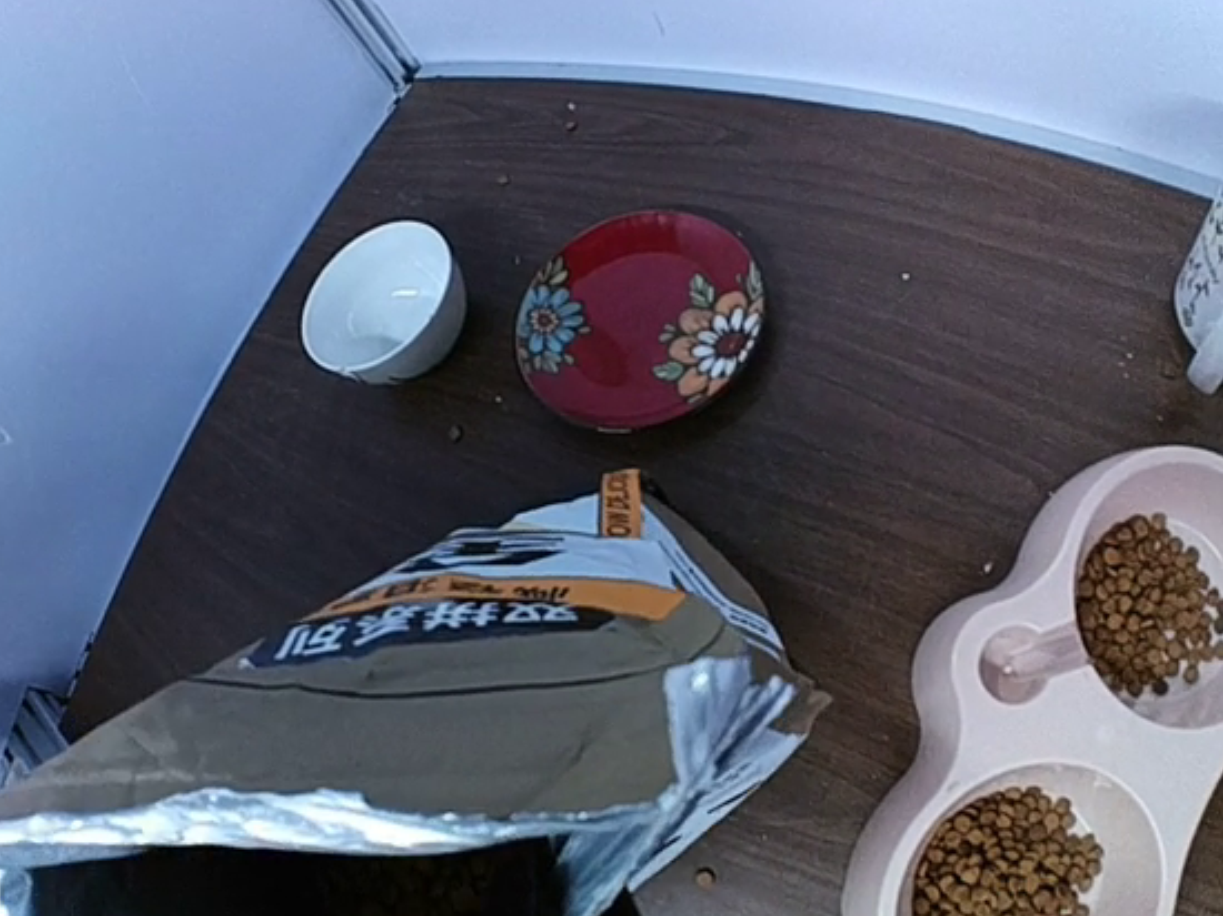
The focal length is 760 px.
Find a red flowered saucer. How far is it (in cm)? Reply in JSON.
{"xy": [645, 319], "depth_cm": 45.6}
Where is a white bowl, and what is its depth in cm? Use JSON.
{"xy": [383, 319], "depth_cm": 52.1}
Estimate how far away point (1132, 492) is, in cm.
28.2
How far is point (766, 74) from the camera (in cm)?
51.1
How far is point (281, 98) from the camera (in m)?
0.619
